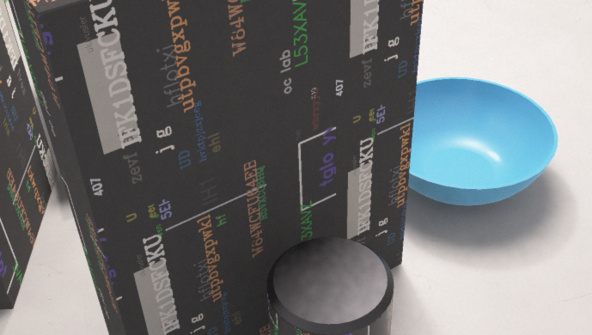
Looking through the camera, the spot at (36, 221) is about 25.0 inches away.
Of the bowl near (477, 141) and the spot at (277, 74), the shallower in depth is the spot at (277, 74).
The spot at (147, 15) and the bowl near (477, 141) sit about 16.6 inches from each other.
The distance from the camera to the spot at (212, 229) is 17.9 inches.
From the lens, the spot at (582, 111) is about 29.1 inches away.
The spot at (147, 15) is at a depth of 13.9 inches.
